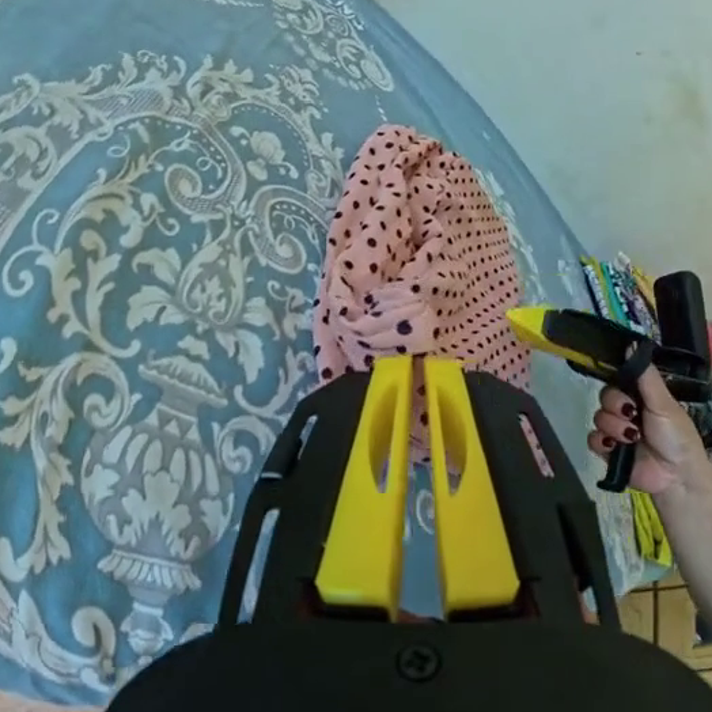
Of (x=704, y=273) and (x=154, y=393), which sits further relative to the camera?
(x=704, y=273)

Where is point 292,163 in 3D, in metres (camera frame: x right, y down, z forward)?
(-0.053, -0.149, 0.278)

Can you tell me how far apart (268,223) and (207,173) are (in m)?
0.052

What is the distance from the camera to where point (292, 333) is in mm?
225

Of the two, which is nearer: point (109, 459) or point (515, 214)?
point (109, 459)

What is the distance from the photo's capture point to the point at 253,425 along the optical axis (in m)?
0.187

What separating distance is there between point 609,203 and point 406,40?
0.716 metres

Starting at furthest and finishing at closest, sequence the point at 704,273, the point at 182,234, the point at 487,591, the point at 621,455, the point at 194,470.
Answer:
1. the point at 704,273
2. the point at 621,455
3. the point at 182,234
4. the point at 194,470
5. the point at 487,591

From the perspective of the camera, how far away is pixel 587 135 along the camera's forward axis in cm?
72.9

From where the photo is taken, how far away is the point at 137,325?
0.165 meters

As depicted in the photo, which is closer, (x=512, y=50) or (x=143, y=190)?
(x=143, y=190)

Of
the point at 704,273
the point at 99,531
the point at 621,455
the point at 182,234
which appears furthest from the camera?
the point at 704,273

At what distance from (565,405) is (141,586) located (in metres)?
0.510

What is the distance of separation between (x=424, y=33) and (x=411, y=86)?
274 millimetres

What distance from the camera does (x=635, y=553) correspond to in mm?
507

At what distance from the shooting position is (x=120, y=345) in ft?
0.512

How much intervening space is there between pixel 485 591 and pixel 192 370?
160 mm

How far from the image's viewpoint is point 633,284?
2.506ft

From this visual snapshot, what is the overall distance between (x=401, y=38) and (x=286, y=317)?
26.11 inches

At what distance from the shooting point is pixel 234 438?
0.177 m

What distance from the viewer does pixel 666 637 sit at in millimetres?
862

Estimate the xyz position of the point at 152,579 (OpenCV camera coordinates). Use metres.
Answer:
(-0.086, 0.087, 0.128)

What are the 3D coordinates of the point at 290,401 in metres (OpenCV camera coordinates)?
(-0.036, 0.024, 0.208)
